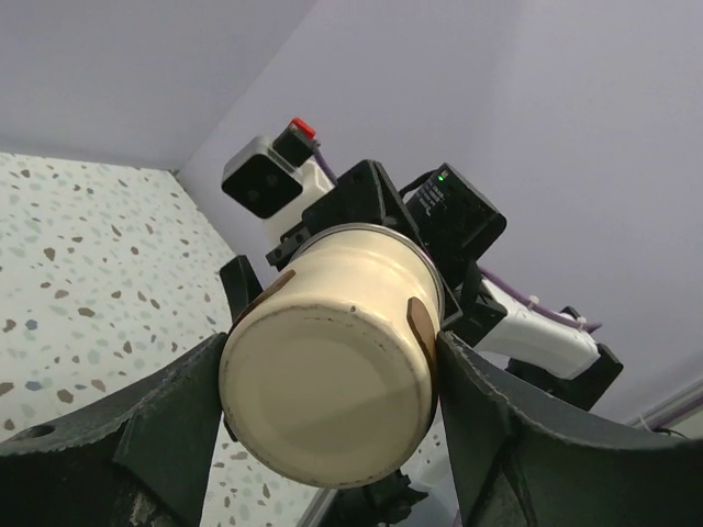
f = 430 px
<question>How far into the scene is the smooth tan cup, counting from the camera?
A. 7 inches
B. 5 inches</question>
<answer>B.</answer>
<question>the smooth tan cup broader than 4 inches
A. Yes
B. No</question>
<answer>B.</answer>
